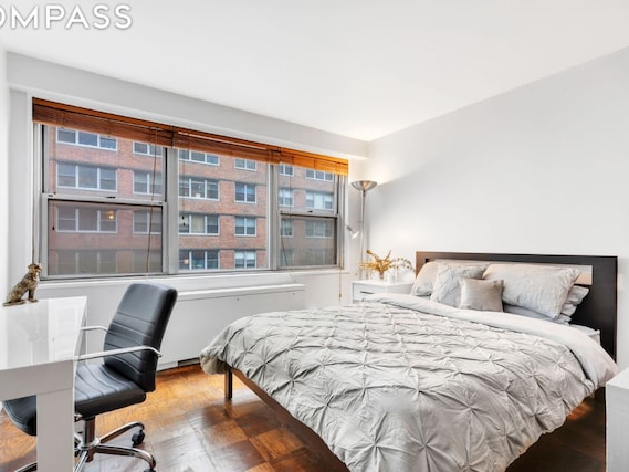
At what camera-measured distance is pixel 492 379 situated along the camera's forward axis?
4.89 ft

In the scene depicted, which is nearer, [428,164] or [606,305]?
[606,305]

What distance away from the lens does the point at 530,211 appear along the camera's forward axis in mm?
2990

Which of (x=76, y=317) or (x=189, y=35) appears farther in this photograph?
(x=189, y=35)

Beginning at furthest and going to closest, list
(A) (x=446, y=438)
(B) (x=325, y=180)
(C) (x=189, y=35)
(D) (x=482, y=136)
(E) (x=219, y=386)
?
(B) (x=325, y=180)
(D) (x=482, y=136)
(E) (x=219, y=386)
(C) (x=189, y=35)
(A) (x=446, y=438)

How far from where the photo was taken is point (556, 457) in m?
1.85

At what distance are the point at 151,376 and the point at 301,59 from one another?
7.63 ft

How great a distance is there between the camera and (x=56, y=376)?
40.0 inches

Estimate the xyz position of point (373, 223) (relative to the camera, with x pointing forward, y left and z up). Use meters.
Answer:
(4.50, -0.77, 0.16)

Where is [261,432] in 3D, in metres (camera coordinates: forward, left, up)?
(2.05, 0.33, -1.20)

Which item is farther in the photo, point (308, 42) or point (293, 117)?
point (293, 117)

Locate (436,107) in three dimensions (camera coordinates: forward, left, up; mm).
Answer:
(3503, -1236, 1310)

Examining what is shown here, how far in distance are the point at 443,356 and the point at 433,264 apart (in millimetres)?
1820

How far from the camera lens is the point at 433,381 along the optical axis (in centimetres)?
140

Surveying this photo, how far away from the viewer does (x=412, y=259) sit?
396 centimetres

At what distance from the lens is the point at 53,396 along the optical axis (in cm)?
102

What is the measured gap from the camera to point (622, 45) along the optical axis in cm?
246

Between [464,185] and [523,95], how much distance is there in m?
0.90

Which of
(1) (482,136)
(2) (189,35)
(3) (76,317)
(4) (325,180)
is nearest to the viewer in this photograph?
(3) (76,317)

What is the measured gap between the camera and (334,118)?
3.77m

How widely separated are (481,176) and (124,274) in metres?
3.51

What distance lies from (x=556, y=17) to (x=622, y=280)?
1834 mm

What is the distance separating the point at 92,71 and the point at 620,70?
402 cm
